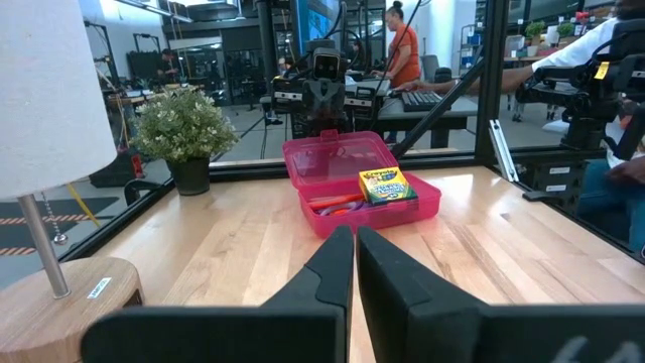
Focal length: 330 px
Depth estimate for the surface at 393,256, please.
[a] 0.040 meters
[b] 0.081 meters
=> [b] 0.081 meters
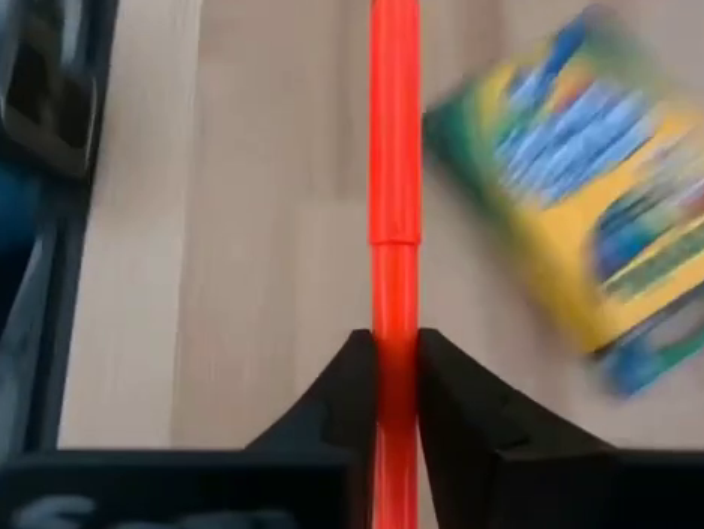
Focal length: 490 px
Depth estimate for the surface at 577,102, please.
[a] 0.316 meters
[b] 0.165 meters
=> [b] 0.165 meters
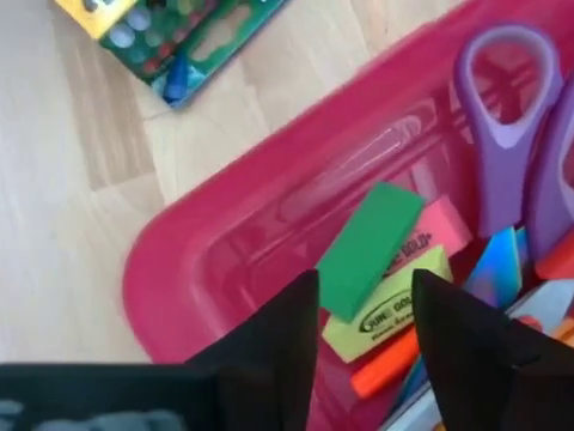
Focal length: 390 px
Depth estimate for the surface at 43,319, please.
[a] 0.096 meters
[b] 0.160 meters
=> [b] 0.160 meters
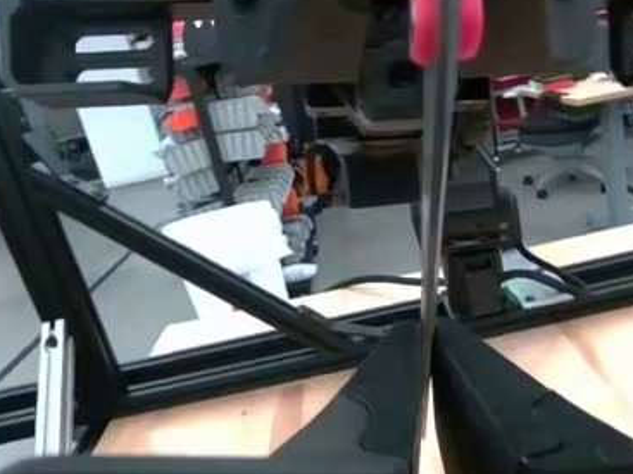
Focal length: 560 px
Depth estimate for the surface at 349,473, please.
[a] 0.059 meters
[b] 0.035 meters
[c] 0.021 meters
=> [b] 0.035 meters
